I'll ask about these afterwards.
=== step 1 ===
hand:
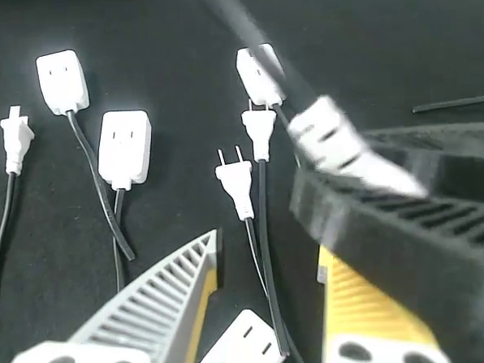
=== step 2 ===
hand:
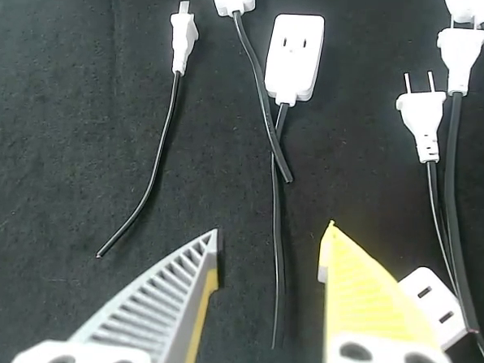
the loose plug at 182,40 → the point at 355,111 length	4.8 inches.
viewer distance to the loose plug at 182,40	9.6 inches.
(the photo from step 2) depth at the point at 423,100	8.0 inches.
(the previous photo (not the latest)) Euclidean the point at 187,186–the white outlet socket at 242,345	4.3 inches.
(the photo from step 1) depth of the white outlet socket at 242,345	7.5 inches.
